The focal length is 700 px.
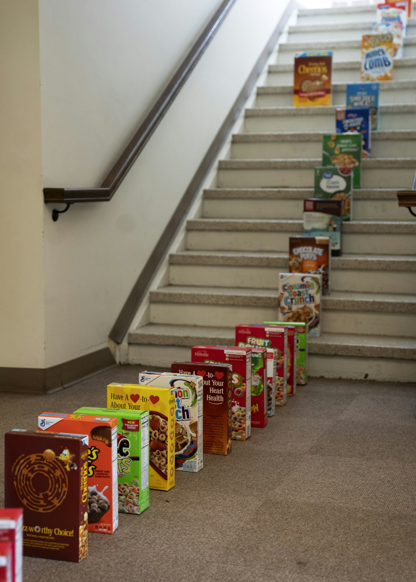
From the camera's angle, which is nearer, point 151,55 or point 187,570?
point 187,570

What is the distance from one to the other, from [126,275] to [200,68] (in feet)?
5.60

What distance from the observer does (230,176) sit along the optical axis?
16.9ft

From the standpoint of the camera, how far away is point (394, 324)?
392 cm

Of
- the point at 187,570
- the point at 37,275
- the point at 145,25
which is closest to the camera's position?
the point at 187,570

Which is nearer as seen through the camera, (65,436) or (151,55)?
(65,436)

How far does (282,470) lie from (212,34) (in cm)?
337

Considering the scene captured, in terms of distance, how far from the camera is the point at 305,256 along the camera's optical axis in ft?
13.0

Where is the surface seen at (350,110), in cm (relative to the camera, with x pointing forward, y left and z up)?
(481, -98, 124)

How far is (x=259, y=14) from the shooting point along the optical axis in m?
5.94

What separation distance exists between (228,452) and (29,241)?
1.40 m

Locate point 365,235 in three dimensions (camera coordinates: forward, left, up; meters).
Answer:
(4.43, -1.00, 0.35)

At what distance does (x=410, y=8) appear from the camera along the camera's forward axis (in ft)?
20.6

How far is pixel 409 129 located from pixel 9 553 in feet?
14.9

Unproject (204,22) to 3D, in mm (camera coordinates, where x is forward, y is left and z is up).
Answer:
(4959, 26, 1906)

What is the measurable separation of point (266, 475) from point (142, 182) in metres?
2.30

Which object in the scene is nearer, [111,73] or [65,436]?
[65,436]

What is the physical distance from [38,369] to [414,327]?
2.04 m

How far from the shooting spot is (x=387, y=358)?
3.69 metres

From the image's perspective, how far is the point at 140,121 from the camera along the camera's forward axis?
13.5 feet

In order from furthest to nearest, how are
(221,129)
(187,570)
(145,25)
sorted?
(221,129)
(145,25)
(187,570)

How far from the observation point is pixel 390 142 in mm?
4961

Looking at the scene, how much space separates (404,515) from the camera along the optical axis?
80.7 inches
